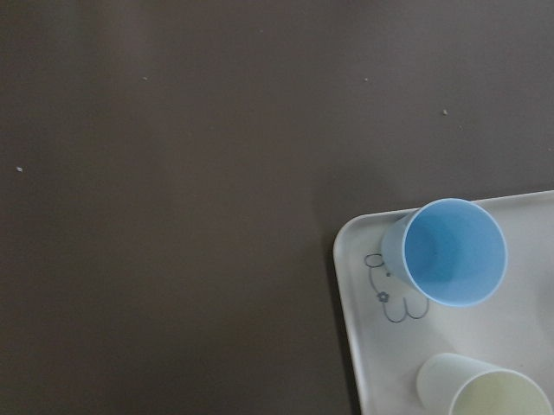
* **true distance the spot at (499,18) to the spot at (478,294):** 28 centimeters.
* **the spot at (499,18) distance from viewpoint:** 40 centimeters.
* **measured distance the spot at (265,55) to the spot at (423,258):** 24 centimeters.
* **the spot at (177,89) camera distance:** 38 centimeters.
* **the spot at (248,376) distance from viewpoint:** 36 centimeters.
